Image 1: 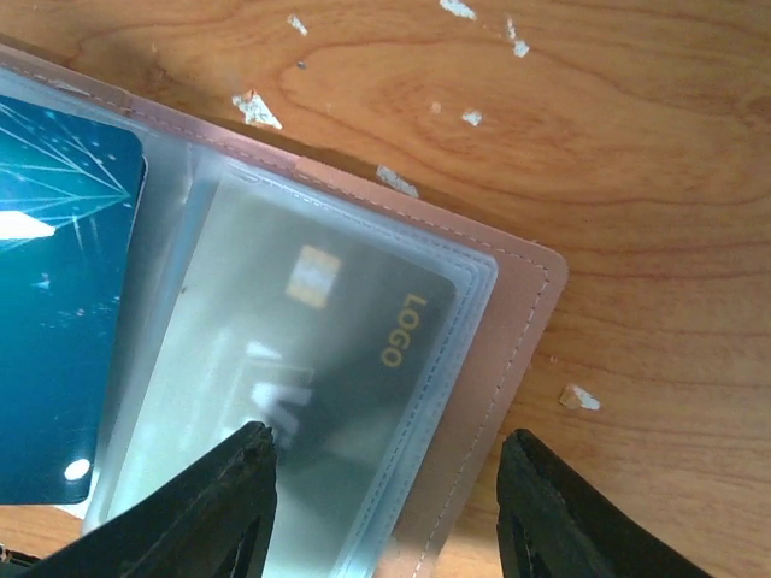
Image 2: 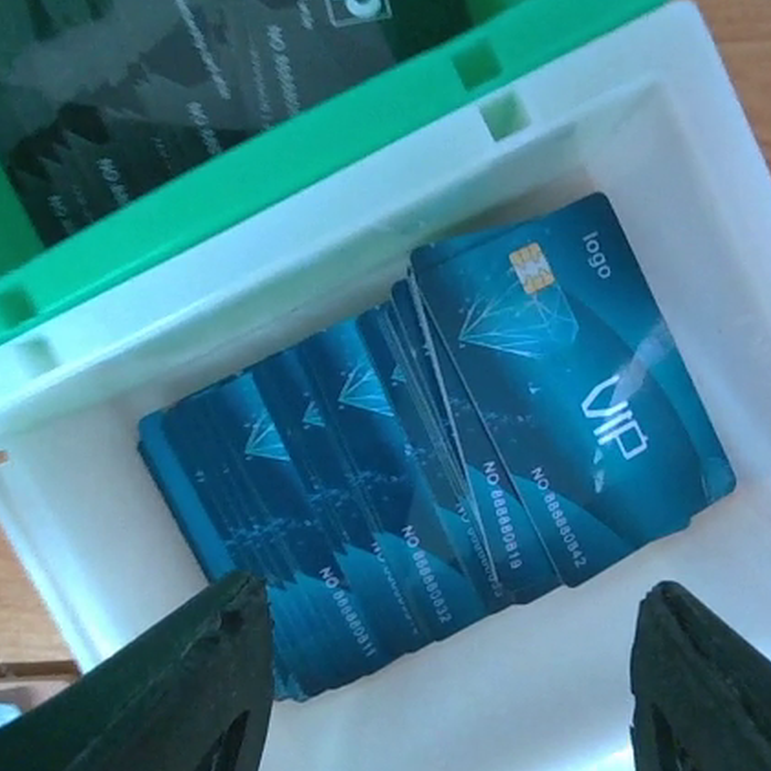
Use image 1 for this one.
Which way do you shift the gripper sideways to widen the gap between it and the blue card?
right
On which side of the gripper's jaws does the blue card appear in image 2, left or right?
right
